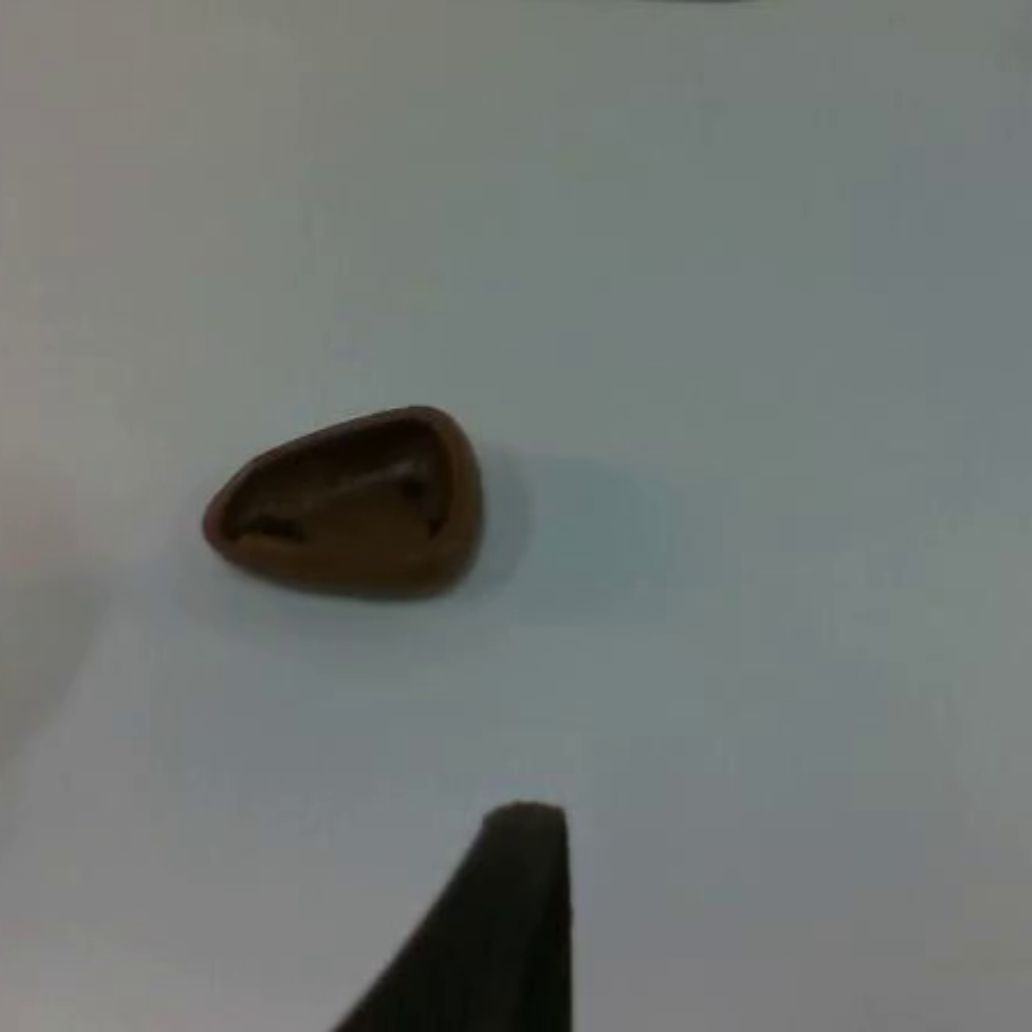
Physically, the cup is about 0.096 meters in length.
